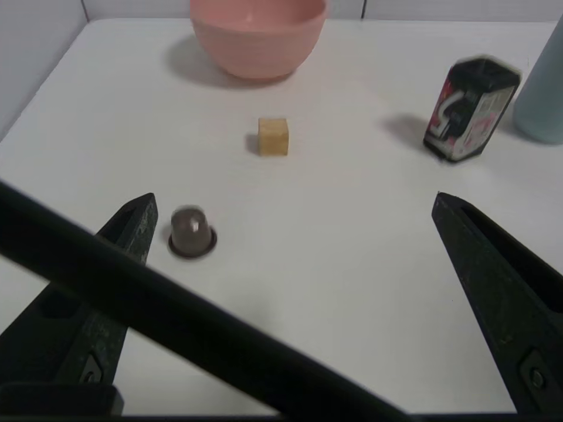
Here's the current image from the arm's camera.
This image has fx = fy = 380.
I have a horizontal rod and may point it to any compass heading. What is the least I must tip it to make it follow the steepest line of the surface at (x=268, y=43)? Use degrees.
73

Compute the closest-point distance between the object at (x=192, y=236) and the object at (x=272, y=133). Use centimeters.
10

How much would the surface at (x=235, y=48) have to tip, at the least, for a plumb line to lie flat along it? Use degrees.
16

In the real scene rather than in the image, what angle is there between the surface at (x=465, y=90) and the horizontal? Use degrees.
88

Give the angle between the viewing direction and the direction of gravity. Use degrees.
42

